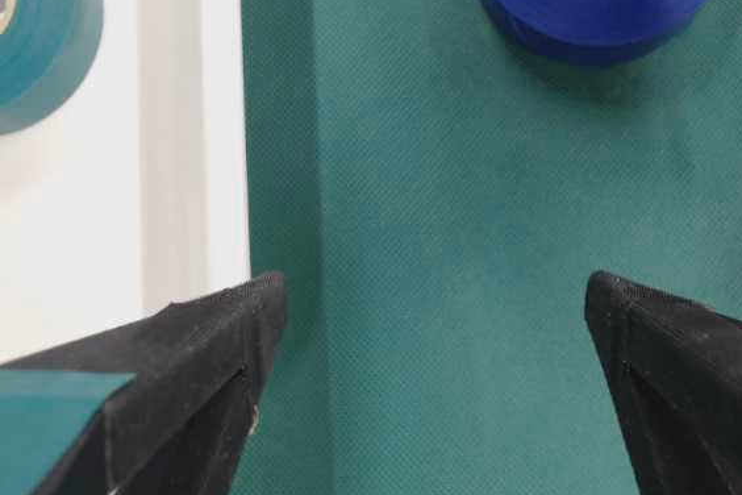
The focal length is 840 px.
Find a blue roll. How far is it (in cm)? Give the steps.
Pixel: (574, 12)
Edges: (486, 7), (699, 7)
Apparent span = 699 − 486 = 213 px
Real span ≈ 5.8 cm
Distance = focal length × real span ÷ apparent span = 840 × 5.8 ÷ 213 = 22.9 cm
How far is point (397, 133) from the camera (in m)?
0.244
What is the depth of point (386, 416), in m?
0.235
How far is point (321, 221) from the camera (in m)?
0.242
